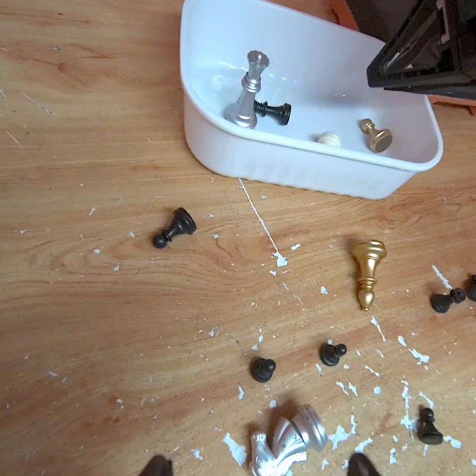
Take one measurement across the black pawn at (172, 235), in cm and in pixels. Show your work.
Physical size ~ 3.1 cm
Opposite edges: (162, 248), (189, 215)
Size in the image = sqrt((189 - 162)**2 + (248 - 215)**2) = 43 px
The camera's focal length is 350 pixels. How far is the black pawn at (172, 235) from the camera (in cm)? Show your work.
Depth = focal length * physical size / size in the image = 350 * 3.1 / 43 = 25.2 cm
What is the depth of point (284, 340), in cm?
26.6
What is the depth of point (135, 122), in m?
0.306
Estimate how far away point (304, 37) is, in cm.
35.2
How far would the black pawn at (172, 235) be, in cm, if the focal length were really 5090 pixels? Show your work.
Depth = focal length * physical size / size in the image = 5090 * 3.1 / 43 = 367.0 cm
